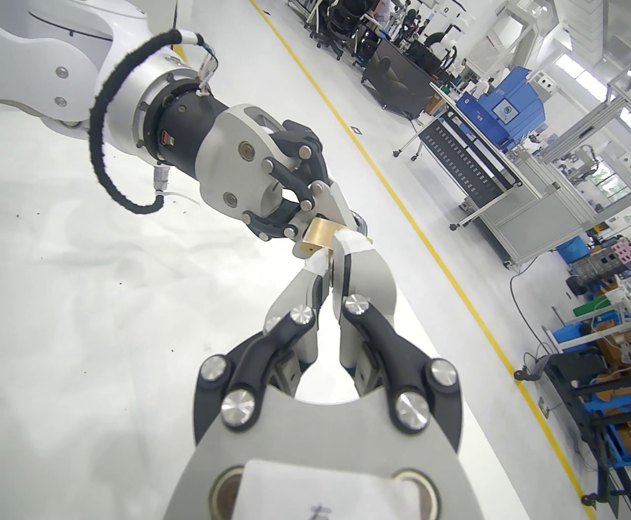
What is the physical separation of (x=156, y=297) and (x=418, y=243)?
2.017 metres

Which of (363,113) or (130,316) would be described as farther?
(363,113)

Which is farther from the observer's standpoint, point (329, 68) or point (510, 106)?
point (510, 106)

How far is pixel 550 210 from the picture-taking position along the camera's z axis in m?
2.258

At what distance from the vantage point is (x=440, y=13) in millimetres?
3107

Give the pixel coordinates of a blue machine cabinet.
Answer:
(511, 108)

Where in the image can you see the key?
(332,273)

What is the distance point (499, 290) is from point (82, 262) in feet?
9.610

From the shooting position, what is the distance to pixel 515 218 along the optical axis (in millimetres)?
2523

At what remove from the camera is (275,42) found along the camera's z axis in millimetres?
3015

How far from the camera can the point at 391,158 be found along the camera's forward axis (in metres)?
2.718

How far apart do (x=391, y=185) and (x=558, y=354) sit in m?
1.924

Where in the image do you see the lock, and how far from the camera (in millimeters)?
(325, 235), 157 millimeters

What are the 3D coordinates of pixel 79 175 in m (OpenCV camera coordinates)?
(-0.329, -0.099, 0.297)

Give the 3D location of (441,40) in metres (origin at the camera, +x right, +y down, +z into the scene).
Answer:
(1.729, -2.900, 3.084)

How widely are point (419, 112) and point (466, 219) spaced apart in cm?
275.6

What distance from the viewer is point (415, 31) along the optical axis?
3448 mm

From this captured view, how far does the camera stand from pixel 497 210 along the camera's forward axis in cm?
265.1

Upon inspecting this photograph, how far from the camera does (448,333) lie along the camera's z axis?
1.553 meters

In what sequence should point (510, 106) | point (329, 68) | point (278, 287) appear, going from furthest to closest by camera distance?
point (510, 106)
point (329, 68)
point (278, 287)
